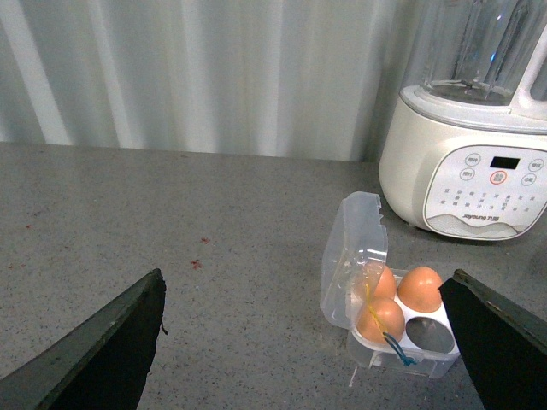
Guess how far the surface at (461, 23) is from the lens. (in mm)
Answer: 450 millimetres
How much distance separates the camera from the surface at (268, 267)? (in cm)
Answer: 41.1 centimetres
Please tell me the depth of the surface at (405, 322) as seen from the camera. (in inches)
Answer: 11.9 inches
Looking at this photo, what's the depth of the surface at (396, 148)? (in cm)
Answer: 47.9 centimetres
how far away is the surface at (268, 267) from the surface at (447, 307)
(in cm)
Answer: 32.0 centimetres
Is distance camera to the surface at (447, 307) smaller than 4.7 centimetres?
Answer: no
